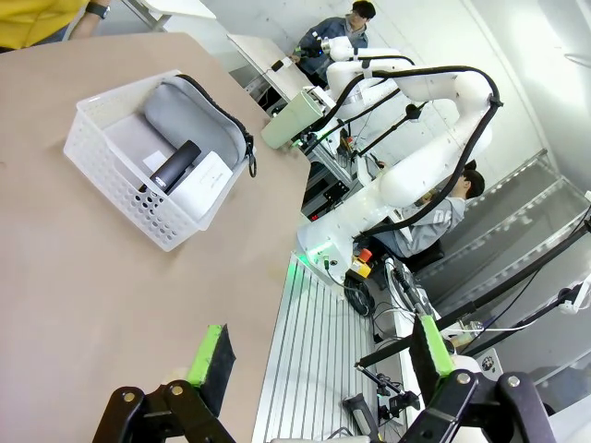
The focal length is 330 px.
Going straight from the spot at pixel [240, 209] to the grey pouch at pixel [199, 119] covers 7.1 inches.
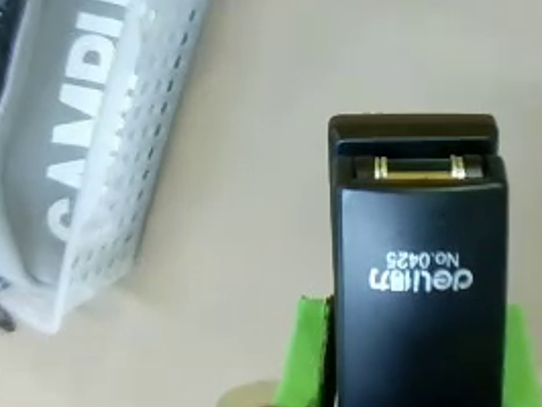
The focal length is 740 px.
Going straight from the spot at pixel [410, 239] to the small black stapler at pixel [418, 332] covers 0.6 inches.
